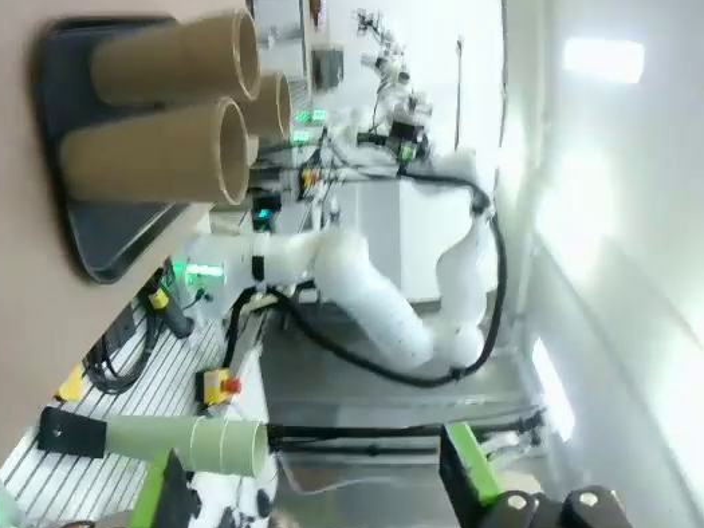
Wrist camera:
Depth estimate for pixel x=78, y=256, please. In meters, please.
0.406 meters

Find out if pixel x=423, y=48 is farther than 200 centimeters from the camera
yes

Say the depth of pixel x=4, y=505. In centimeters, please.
39.7 centimeters

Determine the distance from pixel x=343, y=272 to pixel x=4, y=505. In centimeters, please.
69.3 centimeters

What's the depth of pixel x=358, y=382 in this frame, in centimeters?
365.5 centimeters

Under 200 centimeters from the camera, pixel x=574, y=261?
no

